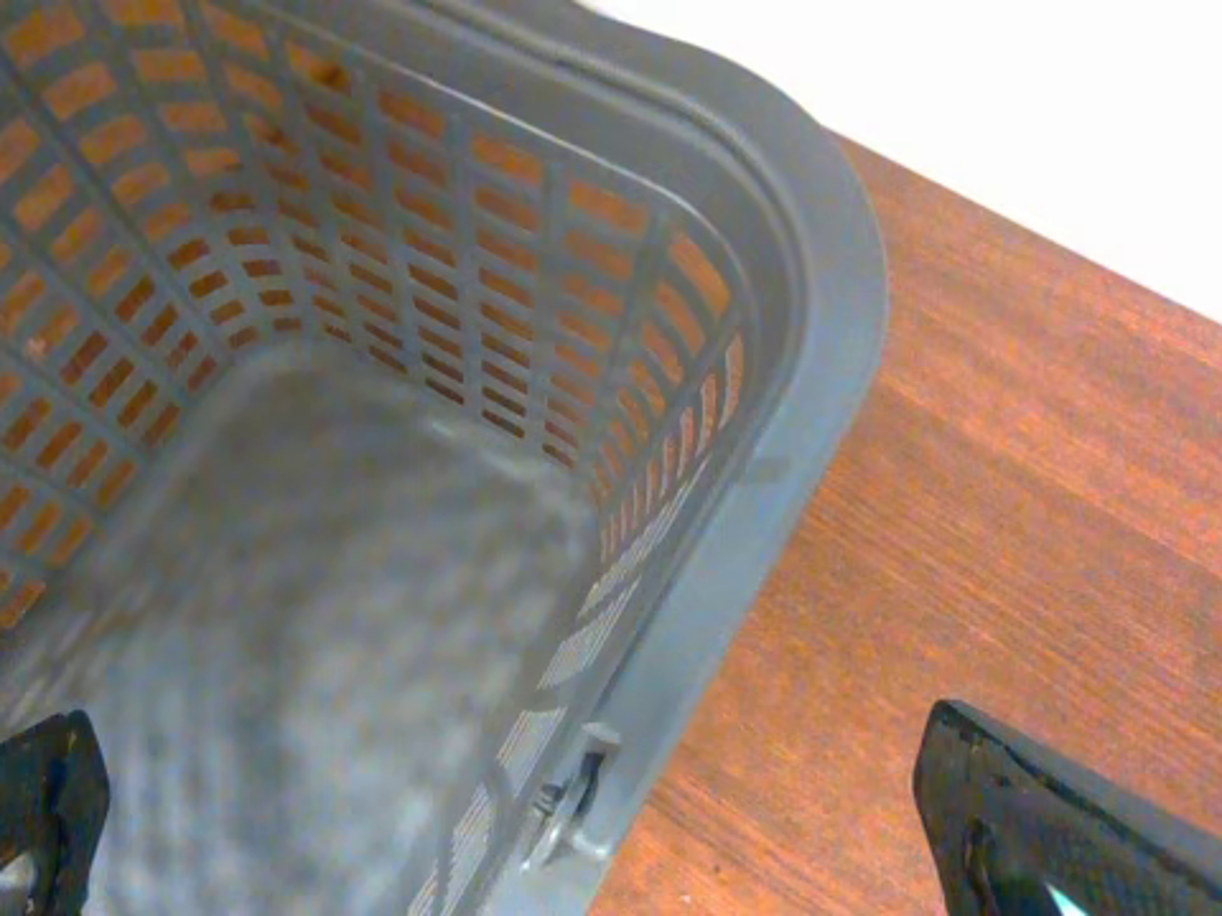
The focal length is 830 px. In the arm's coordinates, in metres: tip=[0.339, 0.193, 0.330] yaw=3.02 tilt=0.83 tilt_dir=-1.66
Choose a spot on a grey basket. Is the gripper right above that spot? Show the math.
Grey basket: pixel (380, 217)
Going straight down, the gripper lands at: (524, 764)
Error right in the picture ≈ -0.063 m
Error up in the picture ≈ 0.212 m
Picture right, in the arm's axes = (cos(yaw), sin(yaw)) = (cos(3.02), sin(3.02)) = (-0.993, 0.121)
Picture up, in the arm's axes = (-sin(yaw), cos(yaw)) = (-0.121, -0.993)
Move = error right × picture right + error up × picture up = -0.063 × (-0.993, 0.121) + 0.212 × (-0.121, -0.993) = (0.037, -0.218) m
Target = tip + move = (0.339, 0.193) + (0.037, -0.218) = (0.376, -0.025) m
Length of the move = √(0.037² + (-0.218)²) = 0.221 m
Lined up (within 0.02 m)? 0.221 ≥ 0.02, so no
